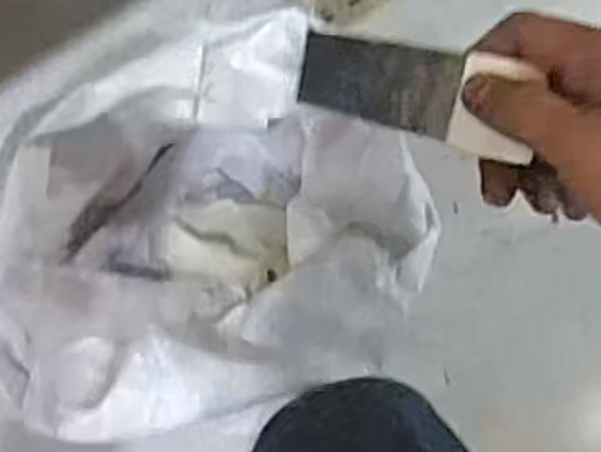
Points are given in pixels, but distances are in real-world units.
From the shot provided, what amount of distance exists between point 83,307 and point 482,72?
0.392 metres

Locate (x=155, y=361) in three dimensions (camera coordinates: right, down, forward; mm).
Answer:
(-86, 80, 626)

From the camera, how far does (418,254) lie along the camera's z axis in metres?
0.661

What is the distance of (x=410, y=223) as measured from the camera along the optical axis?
0.658 metres

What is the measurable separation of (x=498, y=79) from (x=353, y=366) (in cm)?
32.5

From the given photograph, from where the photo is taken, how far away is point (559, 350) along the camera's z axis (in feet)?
2.683

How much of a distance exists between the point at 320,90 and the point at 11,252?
0.250 meters

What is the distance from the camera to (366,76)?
41.2 centimetres

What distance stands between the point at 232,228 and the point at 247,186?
50 mm

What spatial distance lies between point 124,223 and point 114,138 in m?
0.111

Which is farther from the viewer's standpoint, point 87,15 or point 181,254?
point 87,15

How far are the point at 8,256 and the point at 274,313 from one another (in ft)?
0.616

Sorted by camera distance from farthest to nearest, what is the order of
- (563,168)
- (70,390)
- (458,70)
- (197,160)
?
(197,160), (70,390), (458,70), (563,168)

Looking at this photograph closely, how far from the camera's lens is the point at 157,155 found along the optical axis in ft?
2.603

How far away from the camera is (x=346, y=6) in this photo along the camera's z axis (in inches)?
36.01

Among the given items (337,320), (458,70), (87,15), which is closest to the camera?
(458,70)

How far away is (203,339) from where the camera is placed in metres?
0.710

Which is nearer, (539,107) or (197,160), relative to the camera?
(539,107)

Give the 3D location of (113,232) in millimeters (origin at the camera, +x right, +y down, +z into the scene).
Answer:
(-146, 5, 821)

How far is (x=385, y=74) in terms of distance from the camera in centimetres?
41.0

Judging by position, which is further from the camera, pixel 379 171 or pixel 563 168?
pixel 379 171

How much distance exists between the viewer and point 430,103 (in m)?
0.405

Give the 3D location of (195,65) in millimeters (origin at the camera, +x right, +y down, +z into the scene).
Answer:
(-59, -90, 581)
